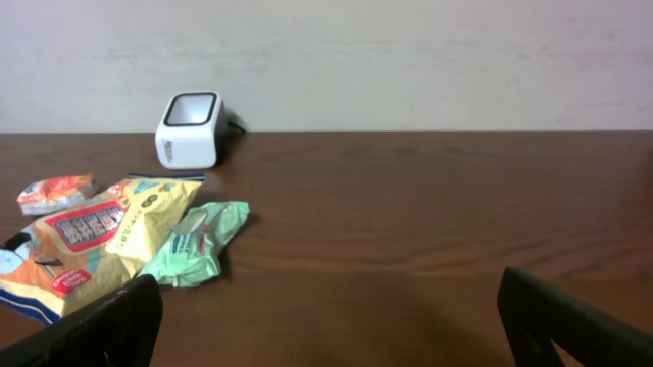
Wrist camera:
To line the gripper up with the white barcode scanner @ (191, 132), it needs to move 20 cm left.
Relative to the jaws, the side-to-side position of the large yellow-orange bag @ (83, 250) is 23 cm left.
Along the gripper's pointing direction, the large yellow-orange bag @ (83, 250) lies ahead of the fingertips by 18 cm.
The side-to-side move that centers the gripper on the teal packet @ (185, 264) is 12 cm left.
